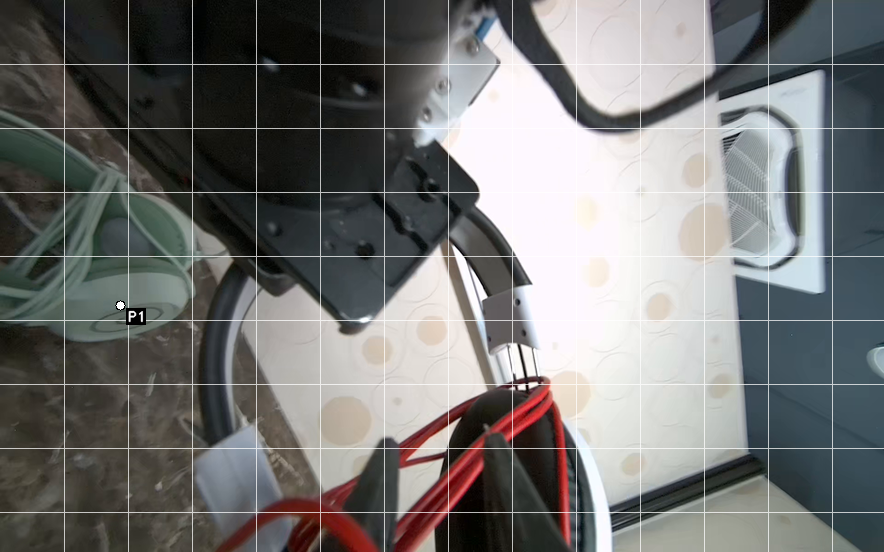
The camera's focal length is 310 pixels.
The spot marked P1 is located 13.5 inches from the end effector's fingertips.
